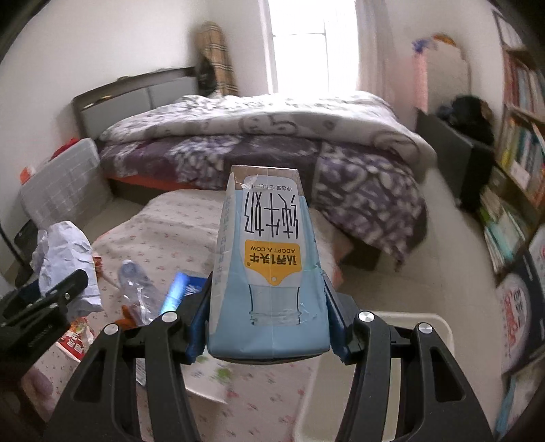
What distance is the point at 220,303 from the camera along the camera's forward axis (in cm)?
8.2

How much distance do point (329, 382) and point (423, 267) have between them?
546 mm

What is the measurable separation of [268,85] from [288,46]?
23.61 inches

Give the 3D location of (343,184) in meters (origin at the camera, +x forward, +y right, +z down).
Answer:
(0.446, 0.169, -0.091)

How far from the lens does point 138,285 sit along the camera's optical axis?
0.282 m

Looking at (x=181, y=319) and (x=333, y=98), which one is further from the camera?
(x=333, y=98)

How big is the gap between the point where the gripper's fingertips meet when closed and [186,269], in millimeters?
281

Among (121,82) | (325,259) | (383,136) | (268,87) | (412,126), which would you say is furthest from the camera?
(268,87)

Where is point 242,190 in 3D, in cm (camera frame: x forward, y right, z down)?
(12.1, -1.5, -2.0)

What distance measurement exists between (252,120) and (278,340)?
0.689m

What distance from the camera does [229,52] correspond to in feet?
6.698

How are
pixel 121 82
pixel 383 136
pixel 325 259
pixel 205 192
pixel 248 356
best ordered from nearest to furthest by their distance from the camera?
pixel 248 356, pixel 325 259, pixel 383 136, pixel 205 192, pixel 121 82

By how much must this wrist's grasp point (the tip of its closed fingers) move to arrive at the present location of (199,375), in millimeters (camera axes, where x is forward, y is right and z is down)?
(47, -75, 126)

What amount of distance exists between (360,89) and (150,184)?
2181 mm

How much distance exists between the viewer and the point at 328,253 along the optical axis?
14.87 inches

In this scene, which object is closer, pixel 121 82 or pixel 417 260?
pixel 417 260

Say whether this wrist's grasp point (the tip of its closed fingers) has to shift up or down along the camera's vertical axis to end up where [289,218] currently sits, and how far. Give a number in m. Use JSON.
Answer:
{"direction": "up", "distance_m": 0.040}

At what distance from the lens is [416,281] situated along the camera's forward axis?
55.9 centimetres

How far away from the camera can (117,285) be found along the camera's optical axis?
33.5 centimetres

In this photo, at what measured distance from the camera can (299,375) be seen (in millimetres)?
207

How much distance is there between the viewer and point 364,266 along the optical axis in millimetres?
623

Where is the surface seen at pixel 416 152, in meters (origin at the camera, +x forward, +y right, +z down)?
(0.435, 0.396, -0.196)

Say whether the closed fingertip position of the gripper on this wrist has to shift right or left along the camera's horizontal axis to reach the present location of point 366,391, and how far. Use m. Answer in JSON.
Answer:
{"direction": "right", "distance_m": 0.026}

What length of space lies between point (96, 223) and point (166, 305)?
1288 mm

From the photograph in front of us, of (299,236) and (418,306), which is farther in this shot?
(418,306)

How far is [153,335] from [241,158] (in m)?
0.536

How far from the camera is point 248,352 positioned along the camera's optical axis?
0.071m
